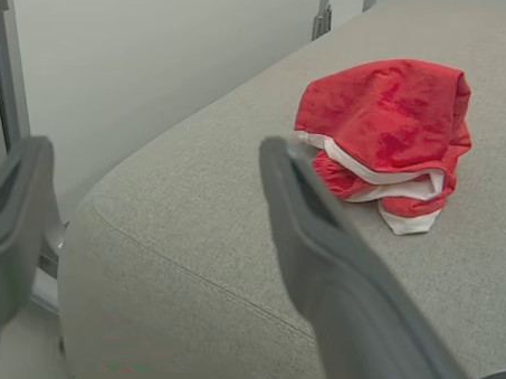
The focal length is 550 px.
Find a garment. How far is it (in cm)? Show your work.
Location: (383, 110)
Edge pixels: (383, 60), (383, 218)
Size in the image = 218 − 60 = 158 px
True size ≈ 14.0 cm
Distance = focal length × true size ÷ size in the image = 550 × 14.0 ÷ 158 = 48.7 cm
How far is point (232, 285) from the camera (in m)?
0.45
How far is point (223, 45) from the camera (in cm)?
119.8
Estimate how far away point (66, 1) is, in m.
0.80
